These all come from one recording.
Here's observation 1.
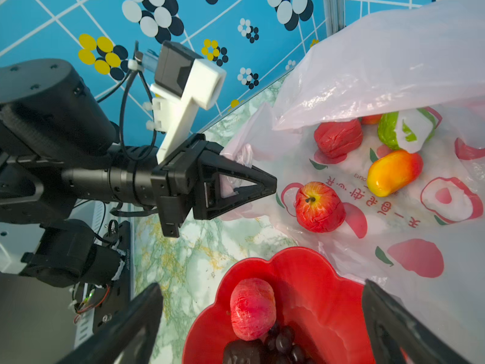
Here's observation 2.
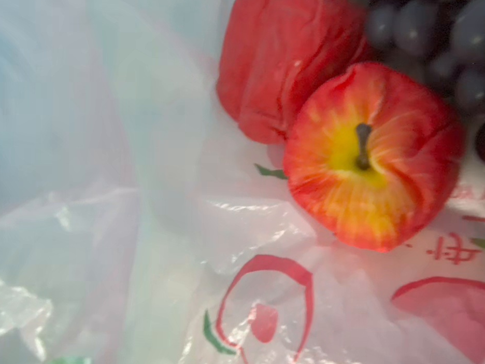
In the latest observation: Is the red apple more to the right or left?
right
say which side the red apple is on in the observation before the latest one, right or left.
right
